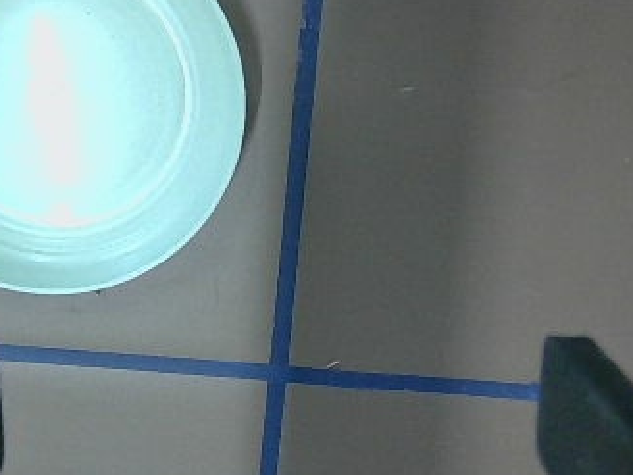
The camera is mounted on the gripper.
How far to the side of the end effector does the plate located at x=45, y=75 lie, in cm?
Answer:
Probably 9.7 centimetres left.
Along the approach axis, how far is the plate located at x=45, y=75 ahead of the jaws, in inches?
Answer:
11.6 inches from the fingertips.
